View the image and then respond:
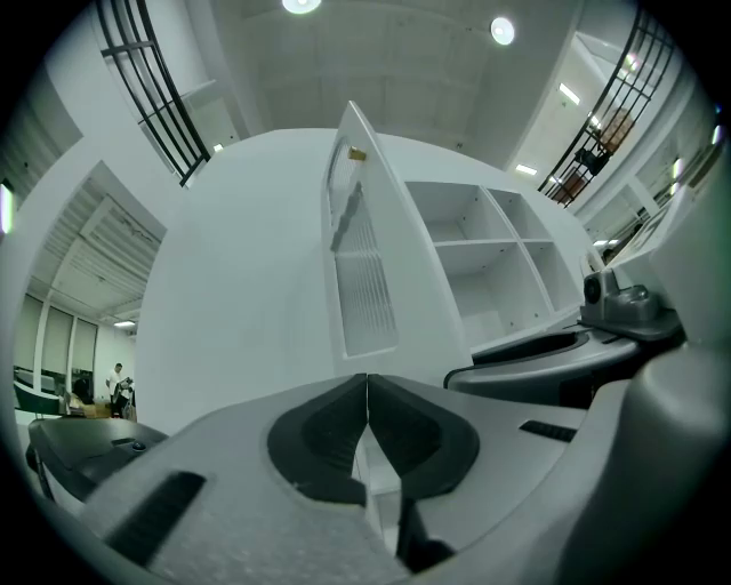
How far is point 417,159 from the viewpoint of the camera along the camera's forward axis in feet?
3.571

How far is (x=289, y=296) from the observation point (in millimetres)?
646

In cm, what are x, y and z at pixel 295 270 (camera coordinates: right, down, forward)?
(-29.8, -8.2, 68.6)

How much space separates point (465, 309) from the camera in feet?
2.146

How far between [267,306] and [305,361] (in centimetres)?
26.5

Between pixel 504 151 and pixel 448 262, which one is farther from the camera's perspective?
pixel 504 151

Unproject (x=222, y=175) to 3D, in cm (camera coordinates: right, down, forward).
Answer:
(-120.3, -95.5, 102.6)

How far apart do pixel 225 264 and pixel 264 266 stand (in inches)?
9.28

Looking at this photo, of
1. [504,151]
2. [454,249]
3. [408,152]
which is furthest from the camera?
[504,151]

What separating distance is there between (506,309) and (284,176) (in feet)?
4.657

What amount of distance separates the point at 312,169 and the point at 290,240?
0.597 m

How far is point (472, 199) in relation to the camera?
2.259ft

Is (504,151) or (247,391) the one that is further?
(504,151)

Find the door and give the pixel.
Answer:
(367, 285)

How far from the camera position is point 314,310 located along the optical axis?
0.631 m

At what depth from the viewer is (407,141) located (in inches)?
49.78

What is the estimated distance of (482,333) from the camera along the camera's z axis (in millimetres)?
616

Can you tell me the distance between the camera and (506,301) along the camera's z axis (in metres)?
0.601
